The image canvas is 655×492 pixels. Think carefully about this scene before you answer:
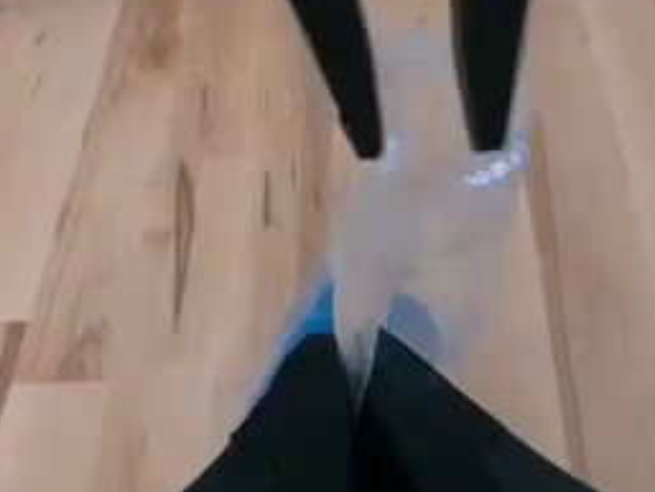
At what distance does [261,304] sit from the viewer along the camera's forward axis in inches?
14.01

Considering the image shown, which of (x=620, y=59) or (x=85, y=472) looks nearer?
(x=85, y=472)

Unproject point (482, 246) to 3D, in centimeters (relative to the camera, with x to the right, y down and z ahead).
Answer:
(6.6, 0.0, 36.1)

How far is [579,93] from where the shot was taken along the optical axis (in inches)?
16.14

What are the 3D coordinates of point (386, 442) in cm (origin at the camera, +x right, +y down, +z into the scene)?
(0.5, 1.8, 7.9)

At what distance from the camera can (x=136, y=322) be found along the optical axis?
35.8 cm

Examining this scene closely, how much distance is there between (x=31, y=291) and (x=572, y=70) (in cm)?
28.4

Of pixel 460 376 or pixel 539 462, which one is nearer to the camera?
pixel 539 462

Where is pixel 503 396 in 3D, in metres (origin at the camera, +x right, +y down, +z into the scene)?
(0.065, 0.056, 0.316)

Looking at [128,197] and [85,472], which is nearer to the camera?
[85,472]

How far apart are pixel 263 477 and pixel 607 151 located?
350 mm

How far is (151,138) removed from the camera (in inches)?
16.87

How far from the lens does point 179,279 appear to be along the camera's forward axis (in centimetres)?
37.0

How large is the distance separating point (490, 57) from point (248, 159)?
303 millimetres

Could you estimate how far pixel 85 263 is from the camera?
38.2 cm

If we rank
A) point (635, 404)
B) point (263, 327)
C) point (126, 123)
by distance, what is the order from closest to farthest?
point (635, 404) → point (263, 327) → point (126, 123)

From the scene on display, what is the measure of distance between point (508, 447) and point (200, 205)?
0.334 meters

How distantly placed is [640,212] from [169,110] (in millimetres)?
240

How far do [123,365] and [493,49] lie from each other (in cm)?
26.6

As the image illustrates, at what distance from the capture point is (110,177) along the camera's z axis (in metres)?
0.415

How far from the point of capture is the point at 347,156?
403mm

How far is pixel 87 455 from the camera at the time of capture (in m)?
0.321

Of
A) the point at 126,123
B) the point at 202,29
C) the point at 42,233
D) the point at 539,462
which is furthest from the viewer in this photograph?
the point at 202,29
